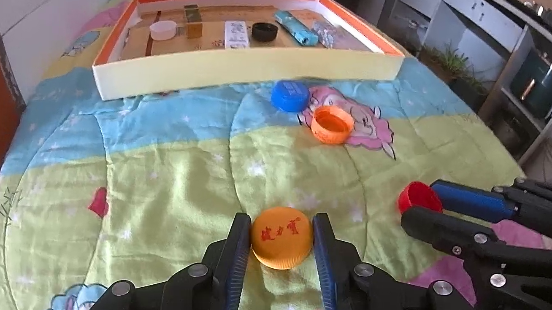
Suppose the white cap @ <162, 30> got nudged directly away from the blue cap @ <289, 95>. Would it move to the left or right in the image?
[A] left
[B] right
A
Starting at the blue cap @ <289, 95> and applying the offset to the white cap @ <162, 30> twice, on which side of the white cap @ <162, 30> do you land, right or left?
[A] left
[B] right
A
